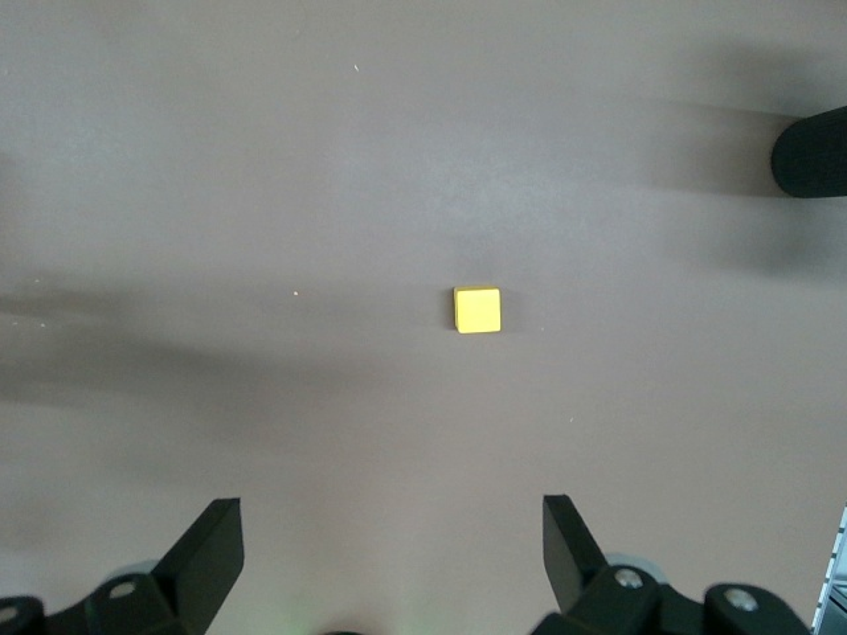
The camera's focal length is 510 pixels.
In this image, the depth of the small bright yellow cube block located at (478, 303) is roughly 23 in.
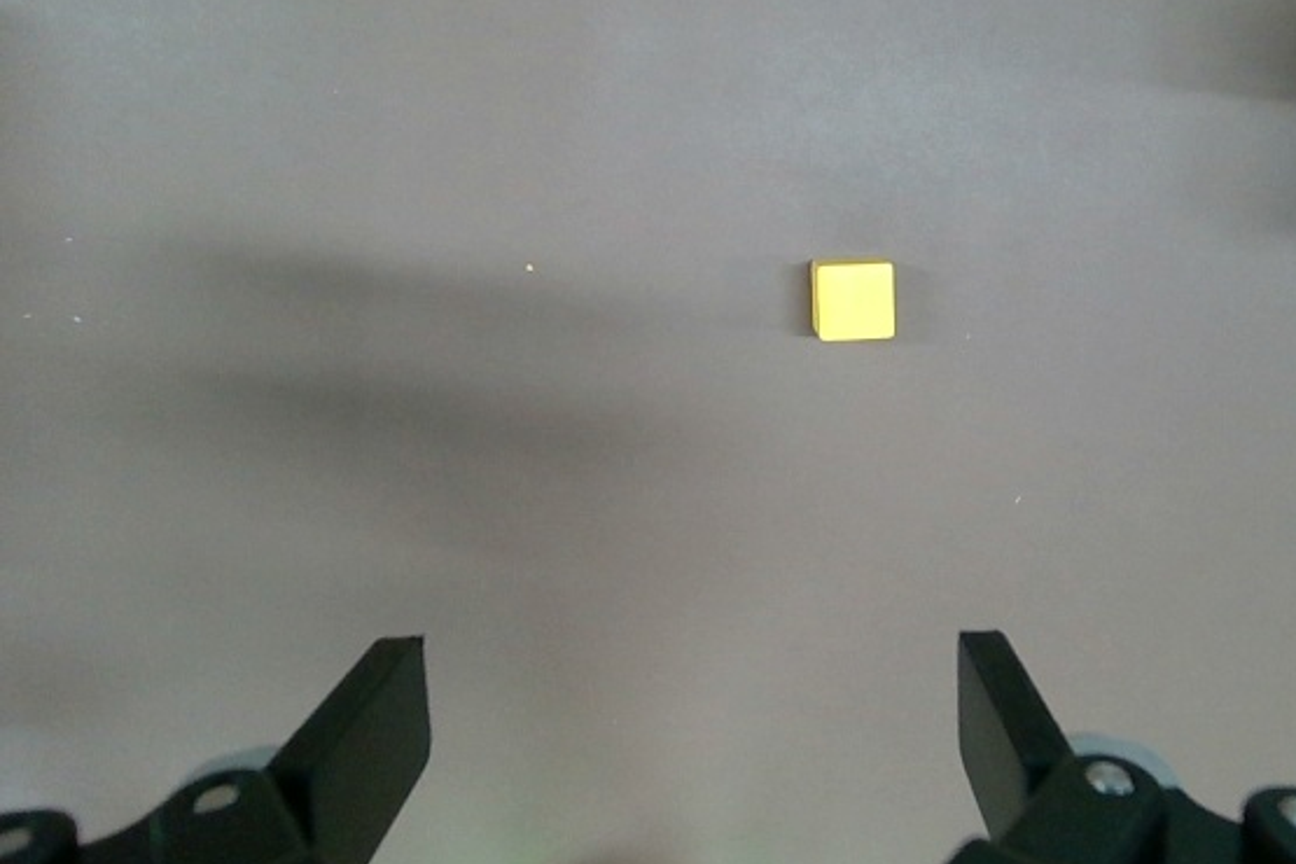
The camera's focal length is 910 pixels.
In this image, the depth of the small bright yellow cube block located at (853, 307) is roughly 23 in.
